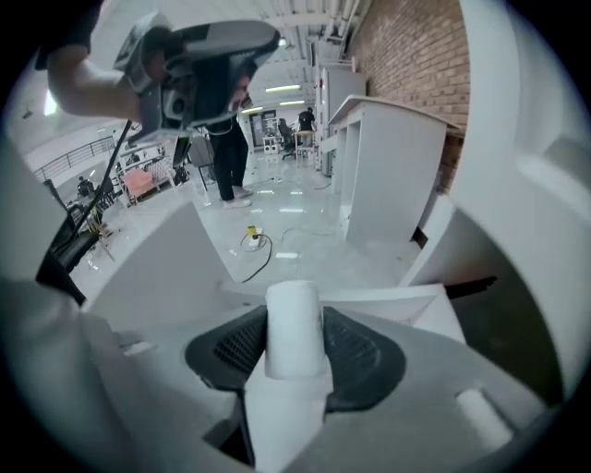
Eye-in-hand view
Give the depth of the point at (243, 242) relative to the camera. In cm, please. 89.5
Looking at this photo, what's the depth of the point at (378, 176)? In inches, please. 23.9
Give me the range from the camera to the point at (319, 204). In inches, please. 51.0
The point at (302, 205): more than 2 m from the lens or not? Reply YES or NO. NO
